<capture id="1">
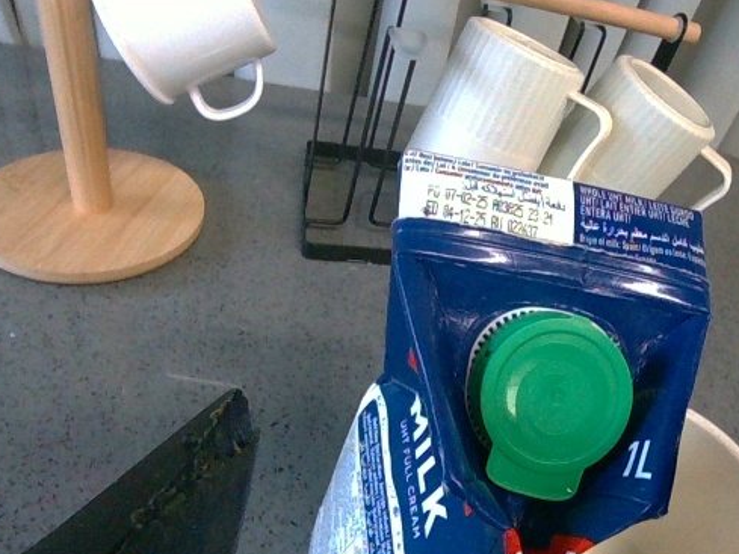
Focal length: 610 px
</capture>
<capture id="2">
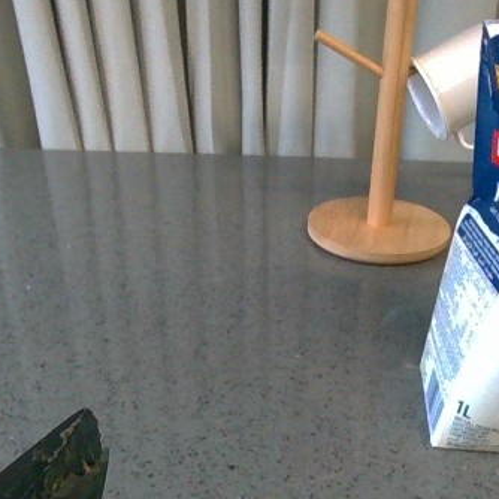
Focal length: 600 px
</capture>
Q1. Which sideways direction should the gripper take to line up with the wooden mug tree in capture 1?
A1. Left

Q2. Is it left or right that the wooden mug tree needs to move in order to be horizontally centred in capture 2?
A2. Left

